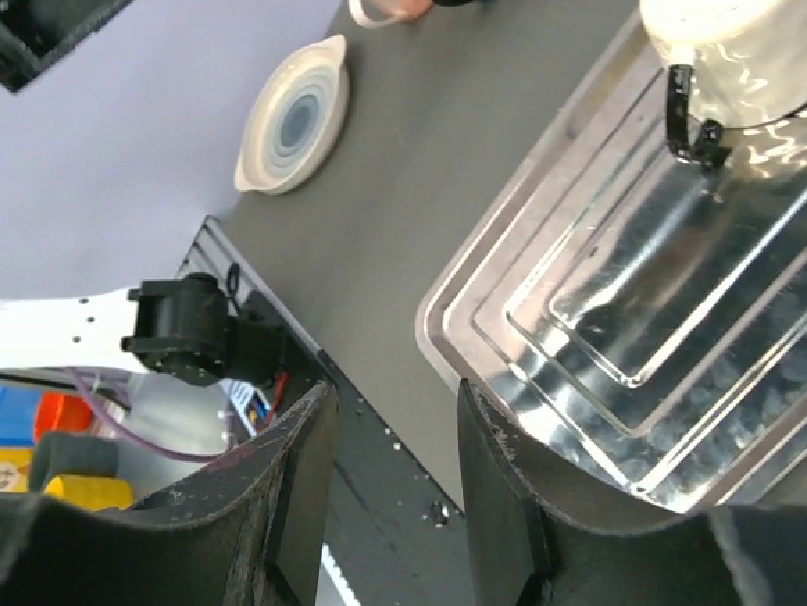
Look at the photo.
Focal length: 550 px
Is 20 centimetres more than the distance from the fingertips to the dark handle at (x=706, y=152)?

no

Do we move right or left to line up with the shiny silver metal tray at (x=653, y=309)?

right

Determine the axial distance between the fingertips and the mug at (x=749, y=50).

roughly 19.0 centimetres

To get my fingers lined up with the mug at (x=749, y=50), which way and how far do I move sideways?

right: 17.1 centimetres

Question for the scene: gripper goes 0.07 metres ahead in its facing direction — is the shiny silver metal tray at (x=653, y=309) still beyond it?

yes

